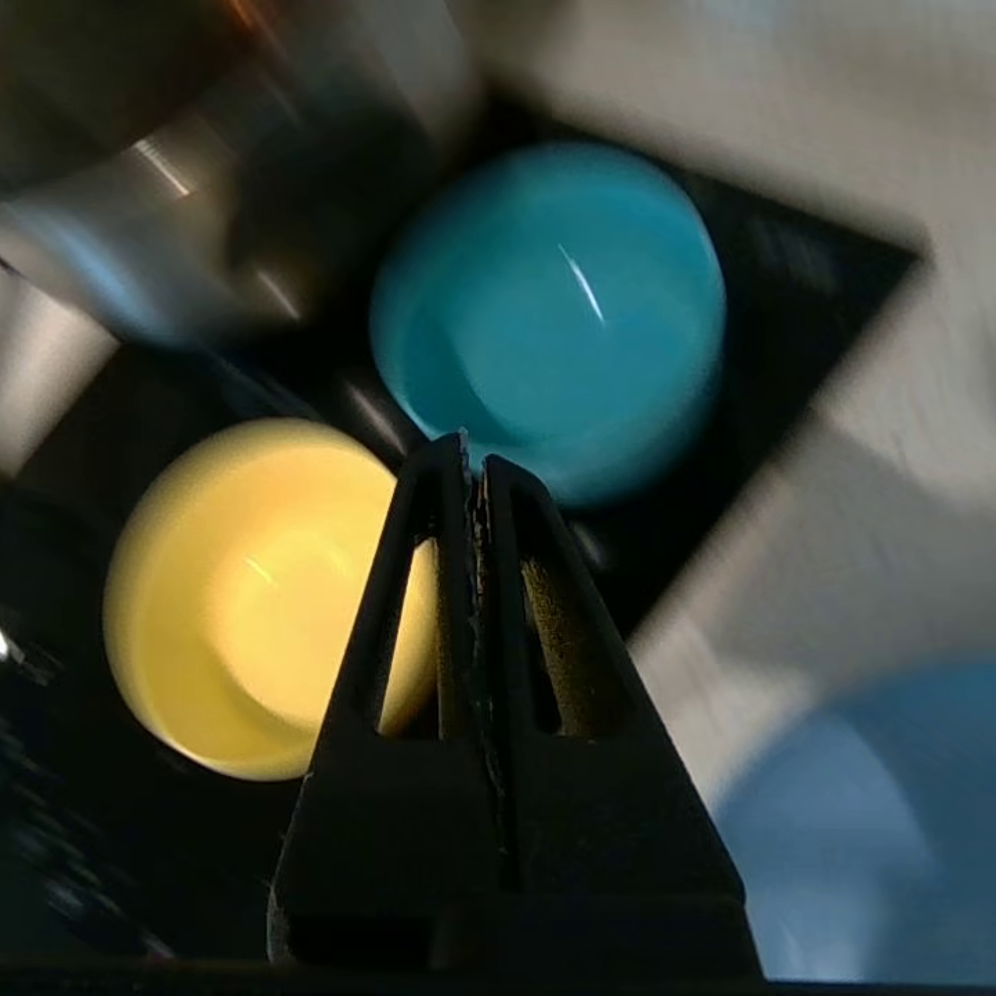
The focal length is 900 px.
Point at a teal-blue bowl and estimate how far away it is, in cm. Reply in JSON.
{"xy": [549, 285], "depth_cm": 33.1}
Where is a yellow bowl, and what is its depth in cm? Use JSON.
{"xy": [242, 558], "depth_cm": 35.2}
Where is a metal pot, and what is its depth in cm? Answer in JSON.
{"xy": [181, 150], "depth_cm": 29.2}
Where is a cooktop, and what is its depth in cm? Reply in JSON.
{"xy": [107, 848], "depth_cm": 34.9}
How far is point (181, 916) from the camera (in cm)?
32.8
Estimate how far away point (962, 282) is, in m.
0.28
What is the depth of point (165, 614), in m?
0.34
